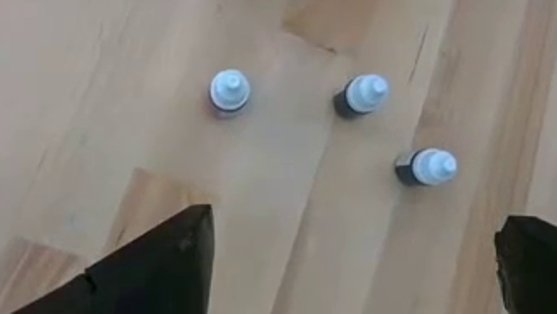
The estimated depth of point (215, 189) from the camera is 278 mm.
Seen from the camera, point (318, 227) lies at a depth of 286 mm.
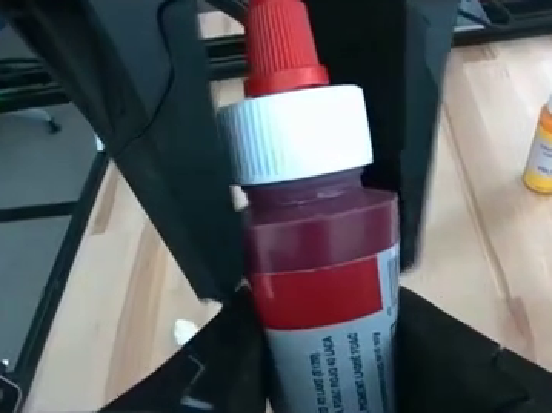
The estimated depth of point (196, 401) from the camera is 60 mm.
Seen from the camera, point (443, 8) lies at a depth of 100 mm.
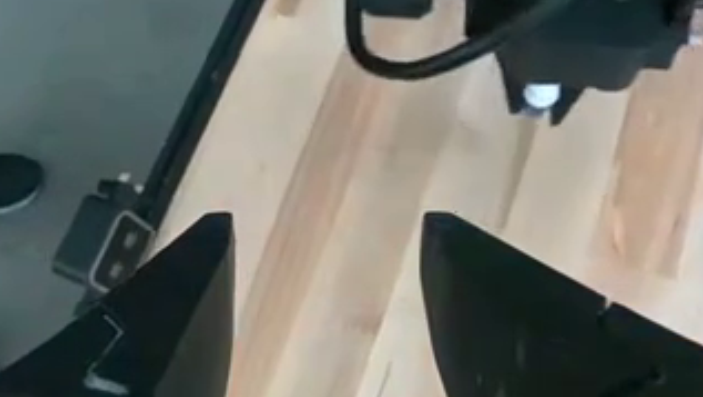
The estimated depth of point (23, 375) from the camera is 61 mm.
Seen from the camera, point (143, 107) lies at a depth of 1411 mm.
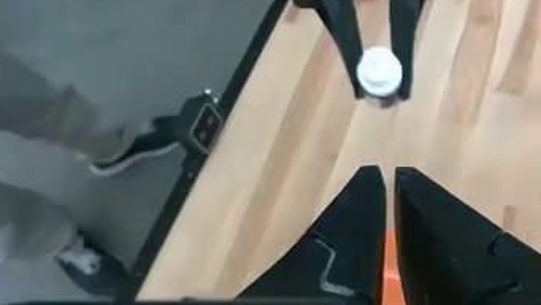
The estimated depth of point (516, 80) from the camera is 543 mm.
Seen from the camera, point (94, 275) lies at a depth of 1479 mm.
